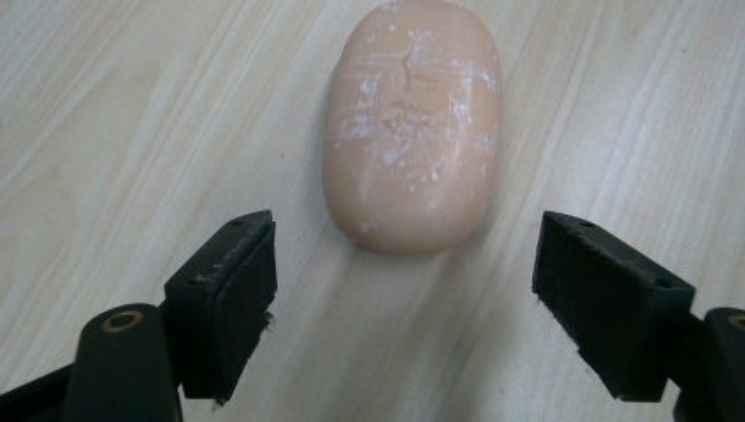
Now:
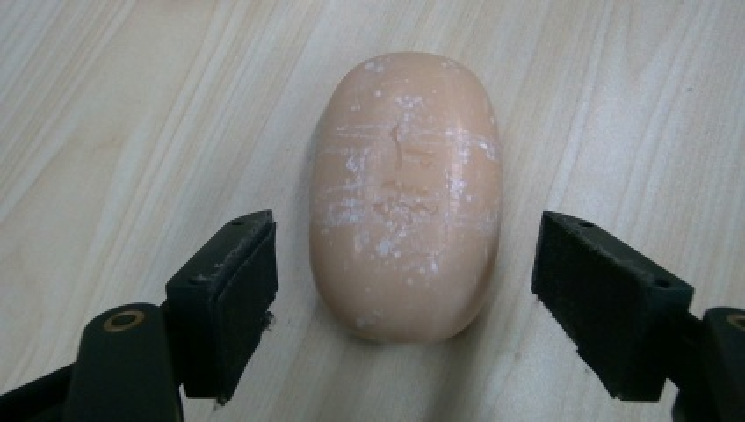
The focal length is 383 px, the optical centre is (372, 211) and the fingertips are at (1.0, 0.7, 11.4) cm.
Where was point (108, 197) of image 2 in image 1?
[140, 124]
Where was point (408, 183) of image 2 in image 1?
[415, 104]
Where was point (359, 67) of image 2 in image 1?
[377, 9]
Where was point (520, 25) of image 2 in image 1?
out of view
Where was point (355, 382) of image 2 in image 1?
[357, 297]
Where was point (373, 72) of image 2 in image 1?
[389, 11]
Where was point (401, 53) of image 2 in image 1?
out of view
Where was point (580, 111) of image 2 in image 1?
[579, 65]
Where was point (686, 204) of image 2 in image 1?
[675, 151]
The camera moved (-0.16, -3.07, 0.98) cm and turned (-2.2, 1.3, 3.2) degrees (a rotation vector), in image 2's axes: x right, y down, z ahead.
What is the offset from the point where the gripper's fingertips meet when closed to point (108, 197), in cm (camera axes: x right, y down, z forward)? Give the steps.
In image 1: (140, 124)
Lens distortion: small
Corrected for the turn = (140, 124) rotated by (2.2, -1.3, -3.2) degrees = (121, 121)
Parallax in y = 121 - 197 = -76 px
Pixels from centre = 121 - 211 = -90 px
Depth = (focal length · move down - pixels from centre · move ahead) / parallax = (383 · (-3.07) - (-90) · 0.98) / (-76) = (-1175.81 - (-88.2)) / (-76) = -1087.61 / (-76) = 14.3 cm
Right of the camera = (x - centre x) · depth / focal length = (108 - 372) · 14.3 / 383 = -9.9 cm
Down from the camera = (y - centre y) · depth / focal length = (197 - 211) · 14.3 / 383 = -0.5 cm
From the fingertips = (right, down, depth) - fingertips = (-9.9, -0.5, 14.3) - (1.0, 0.7, 11.4) = (-10.9, -1.2, 2.9) cm
If I closed now, would that point be between the fingertips? no
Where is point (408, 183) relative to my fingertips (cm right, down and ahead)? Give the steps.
In image 1: (415, 104)
Lens distortion: small
Corrected for the turn = (415, 104) rotated by (2.2, -1.3, -3.2) degrees = (400, 86)
Parallax in y = 86 - 183 = -97 px
Pixels from centre = 86 - 211 = -125 px
Depth = (focal length · move down - pixels from centre · move ahead) / parallax = (383 · (-3.07) - (-125) · 0.98) / (-97) = (-1175.81 - (-122.5)) / (-97) = -1053.31 / (-97) = 10.9 cm
Right of the camera = (x - centre x) · depth / focal length = (408 - 372) · 10.9 / 383 = 1.0 cm
Down from the camera = (y - centre y) · depth / focal length = (183 - 211) · 10.9 / 383 = -0.8 cm
From the fingertips = (right, down, depth) - fingertips = (1.0, -0.8, 10.9) - (1.0, 0.7, 11.4) = (0.0, -1.5, -0.5) cm
If I closed now, would that point be between the fingertips? maybe
